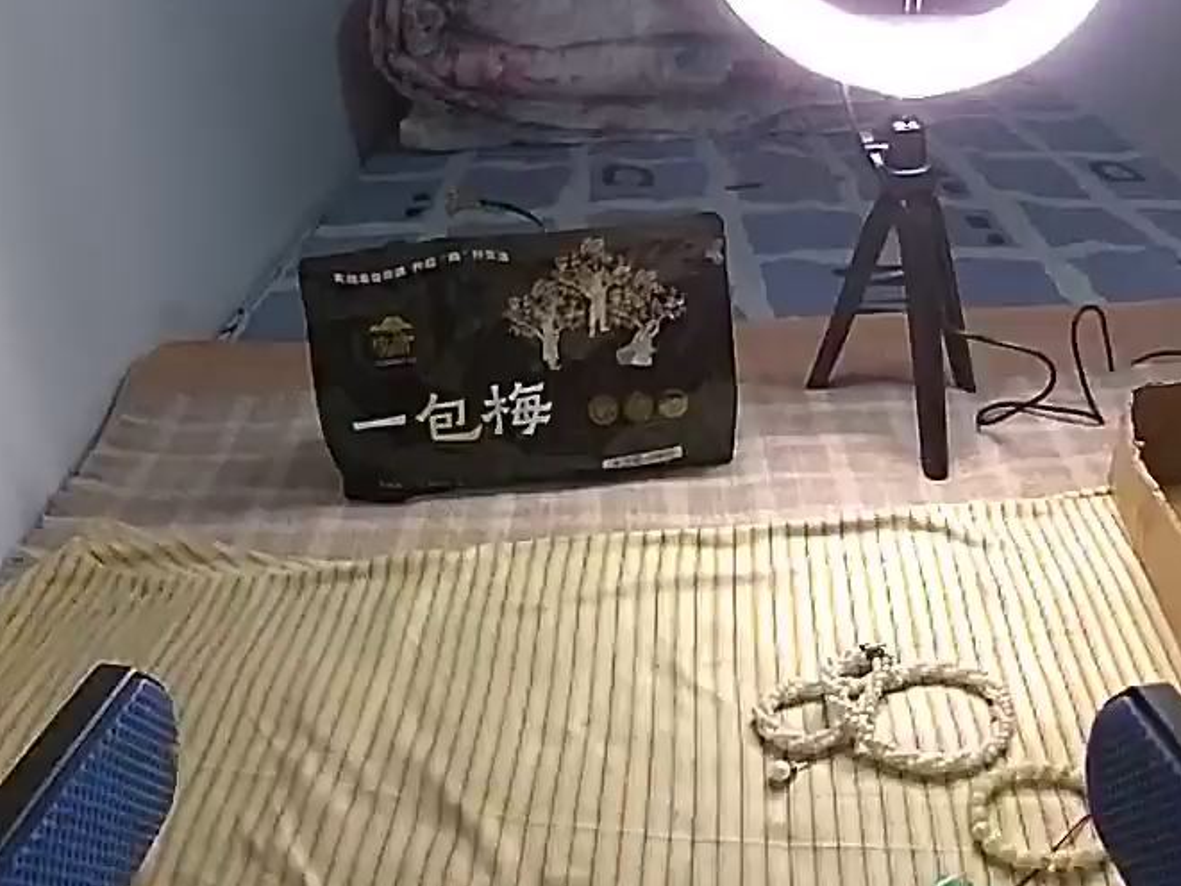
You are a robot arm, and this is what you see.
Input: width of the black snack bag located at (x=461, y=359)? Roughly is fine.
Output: roughly 14 centimetres
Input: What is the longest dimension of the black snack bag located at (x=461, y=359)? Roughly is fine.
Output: roughly 23 centimetres
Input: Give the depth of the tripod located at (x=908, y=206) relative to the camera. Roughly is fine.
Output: roughly 62 centimetres
